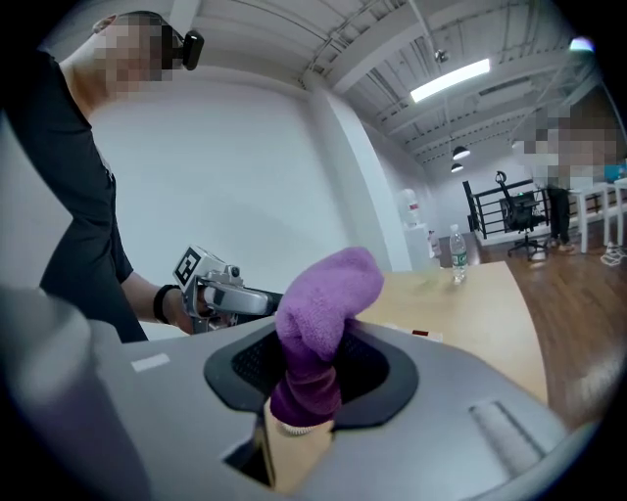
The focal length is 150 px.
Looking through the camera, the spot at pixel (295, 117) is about 1162 millimetres away.
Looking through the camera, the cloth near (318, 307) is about 78 millimetres away.
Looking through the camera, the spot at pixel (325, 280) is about 89 millimetres away.
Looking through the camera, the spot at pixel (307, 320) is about 74 millimetres away.
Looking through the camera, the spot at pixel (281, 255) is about 891 millimetres away.
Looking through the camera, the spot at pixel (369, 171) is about 1246 millimetres away.
